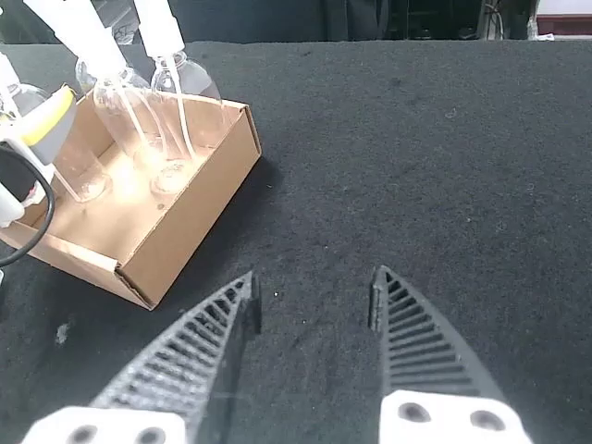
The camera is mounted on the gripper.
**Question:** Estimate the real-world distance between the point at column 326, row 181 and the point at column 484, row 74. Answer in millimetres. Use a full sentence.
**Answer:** The actual distance between the point at column 326, row 181 and the point at column 484, row 74 is close to 161 millimeters.

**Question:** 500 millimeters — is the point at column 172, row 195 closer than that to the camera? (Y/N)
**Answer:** Y

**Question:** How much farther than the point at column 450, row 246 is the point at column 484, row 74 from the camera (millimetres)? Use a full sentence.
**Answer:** From the viewpoint, the point at column 484, row 74 is farther than the point at column 450, row 246 by approximately 84 millimeters.

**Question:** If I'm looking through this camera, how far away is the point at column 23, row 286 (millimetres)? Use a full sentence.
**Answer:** Relative to the camera, the point at column 23, row 286 sits at a depth of 288 millimeters.

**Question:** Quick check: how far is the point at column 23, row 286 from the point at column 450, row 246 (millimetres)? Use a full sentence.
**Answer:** Taking depth into account, the point at column 23, row 286 and the point at column 450, row 246 are 283 millimeters apart.

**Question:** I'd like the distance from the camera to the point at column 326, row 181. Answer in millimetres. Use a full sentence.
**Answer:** In camera coordinates, the point at column 326, row 181 has a depth of 298 millimeters.

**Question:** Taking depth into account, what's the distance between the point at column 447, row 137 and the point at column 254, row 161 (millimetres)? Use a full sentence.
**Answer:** In the real scene, the point at column 447, row 137 and the point at column 254, row 161 are separated by 143 millimeters, point to point.

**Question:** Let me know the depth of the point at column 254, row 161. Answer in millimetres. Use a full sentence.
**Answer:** The point at column 254, row 161 appears at a camera distance of 322 millimeters.

